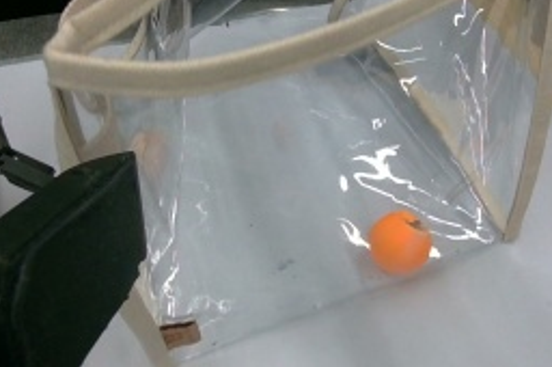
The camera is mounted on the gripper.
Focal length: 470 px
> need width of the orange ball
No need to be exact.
approx. 39 mm
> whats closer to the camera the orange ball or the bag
the orange ball
